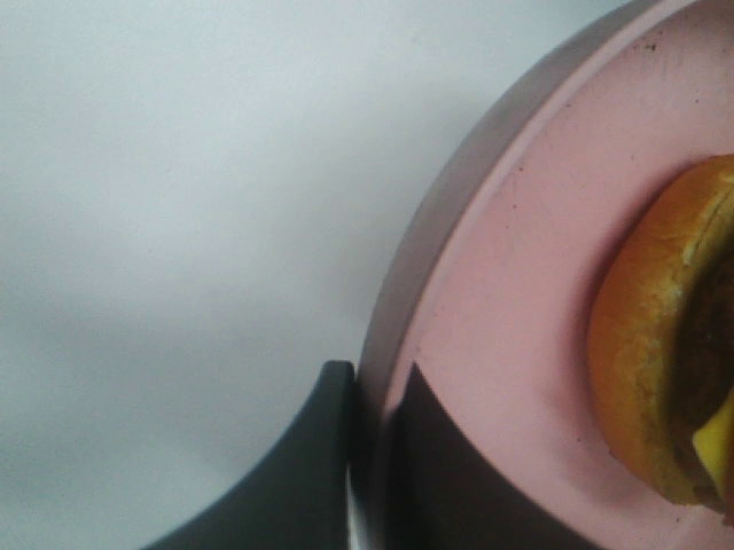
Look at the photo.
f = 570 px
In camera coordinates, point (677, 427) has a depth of 0.14 metres.
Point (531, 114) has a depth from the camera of 0.09 metres.
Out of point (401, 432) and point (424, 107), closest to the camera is point (401, 432).
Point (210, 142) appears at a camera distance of 0.21 metres.
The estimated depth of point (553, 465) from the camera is 0.15 metres.
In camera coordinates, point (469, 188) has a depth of 0.09 metres.
